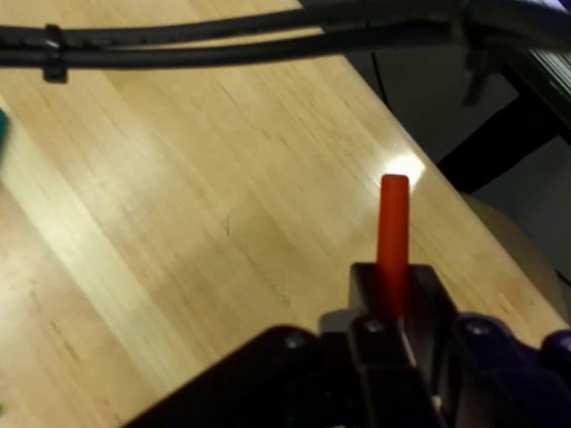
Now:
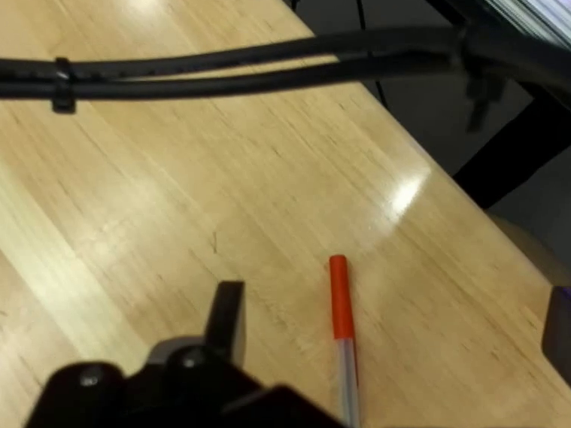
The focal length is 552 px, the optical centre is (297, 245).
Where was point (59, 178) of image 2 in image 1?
[86, 161]
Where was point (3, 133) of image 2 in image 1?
[35, 116]
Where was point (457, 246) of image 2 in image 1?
[444, 237]
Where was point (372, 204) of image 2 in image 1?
[369, 196]
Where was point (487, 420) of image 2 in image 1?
hidden
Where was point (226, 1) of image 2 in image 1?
out of view
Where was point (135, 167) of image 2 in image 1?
[157, 153]
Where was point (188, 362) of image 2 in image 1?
on the gripper
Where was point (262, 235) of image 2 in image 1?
[270, 221]
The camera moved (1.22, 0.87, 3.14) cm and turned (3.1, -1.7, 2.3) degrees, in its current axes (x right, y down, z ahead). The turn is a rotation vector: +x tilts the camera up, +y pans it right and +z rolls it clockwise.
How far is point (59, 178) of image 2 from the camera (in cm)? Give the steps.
In image 1: (86, 161)
Lens distortion: small
With the camera's turn undone = (86, 161) rotated by (-3.1, 1.7, -2.3) degrees = (103, 200)
Parallax in x = 103 − 59 = 44 px
Pixels from centre = 103 − 297 = -194 px
Depth = (focal length × move right − pixels from centre × move ahead) / parallax = (552 × 1.22 − (-194) × 3.14) / 44 = (673.44 − (-609.16)) / 44 = 1282.6 / 44 = 29.1 cm
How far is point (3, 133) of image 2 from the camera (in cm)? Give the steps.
In image 1: (35, 116)
Lens distortion: small
With the camera's turn undone = (35, 116) rotated by (-3.1, 1.7, -2.3) degrees = (53, 159)
Parallax in x = 53 − 3 = 50 px
Pixels from centre = 53 − 297 = -244 px
Depth = (focal length × move right − pixels from centre × move ahead) / parallax = (552 × 1.22 − (-244) × 3.14) / 50 = (673.44 − (-766.16)) / 50 = 1439.6 / 50 = 28.8 cm
